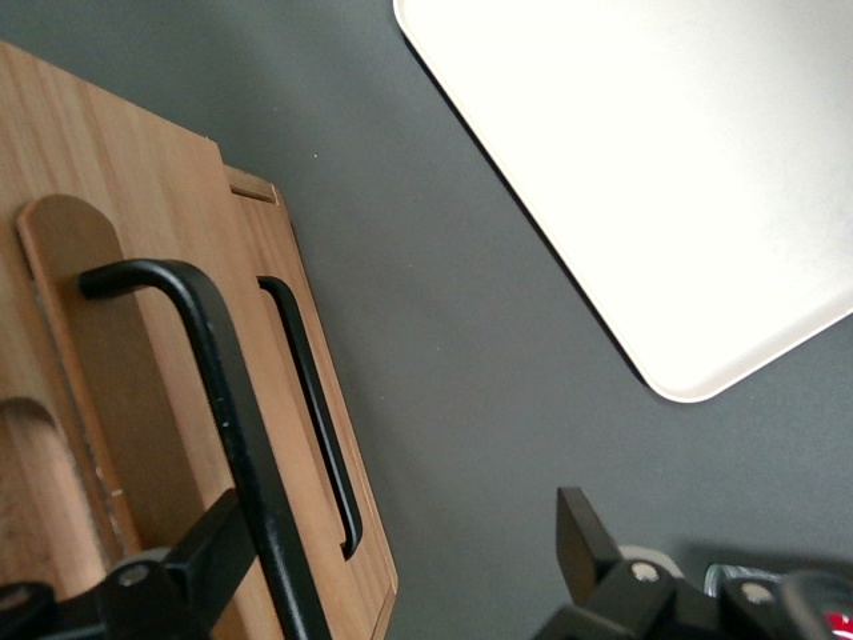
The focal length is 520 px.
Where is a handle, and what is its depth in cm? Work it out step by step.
Location: (285, 300)
Endpoints: (273, 277), (357, 546)
Apparent span = sqrt((357 - 273)^2 + (546 - 277)^2) = 282 px
Real span ≈ 16.1 cm
Depth = focal length * real span / apparent span = 520 * 16.1 / 282 = 29.7 cm
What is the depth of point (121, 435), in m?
0.14
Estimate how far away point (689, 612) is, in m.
0.09
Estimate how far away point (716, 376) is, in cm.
37.8
